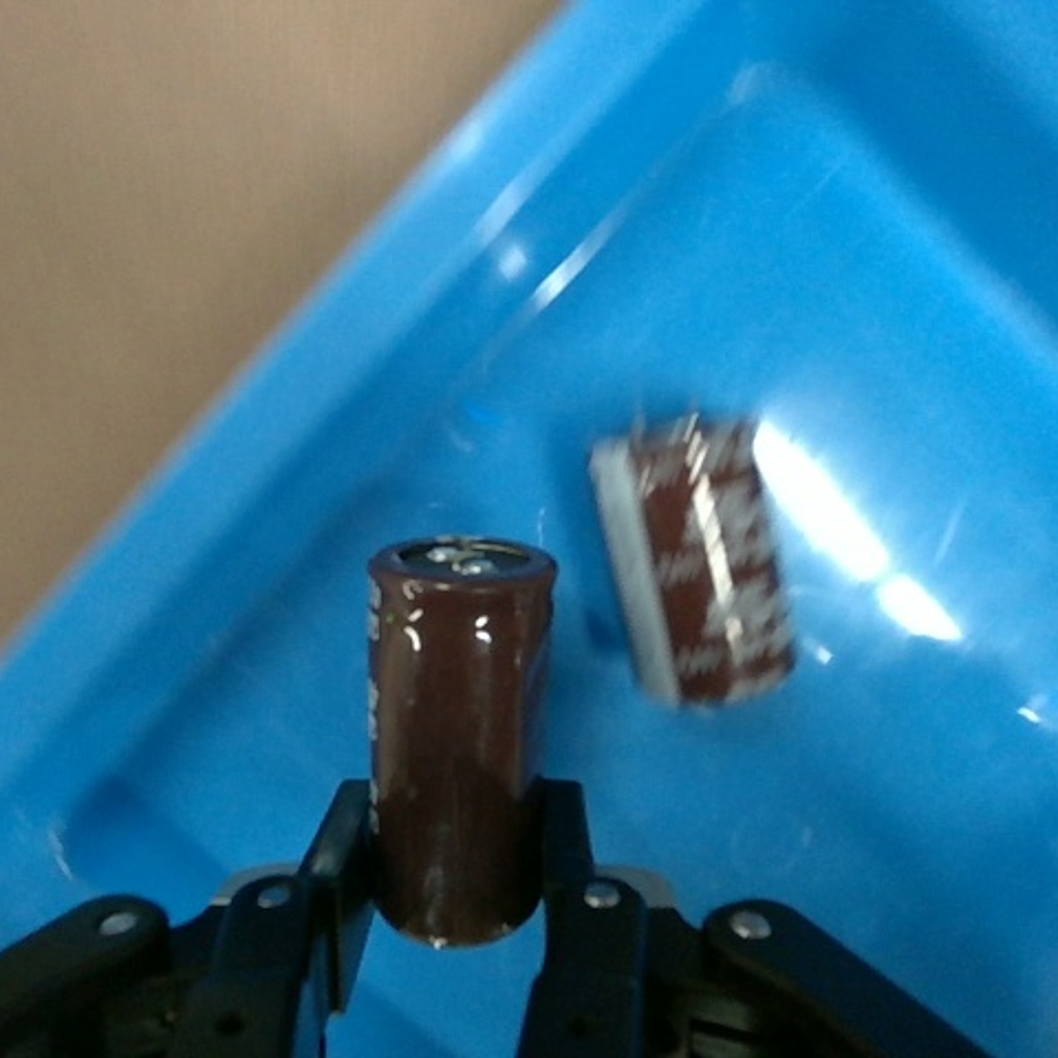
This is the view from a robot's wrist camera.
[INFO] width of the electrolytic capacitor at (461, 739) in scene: 24 mm
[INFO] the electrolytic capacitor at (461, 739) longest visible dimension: 62 mm
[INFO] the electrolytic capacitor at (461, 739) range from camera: 122 mm
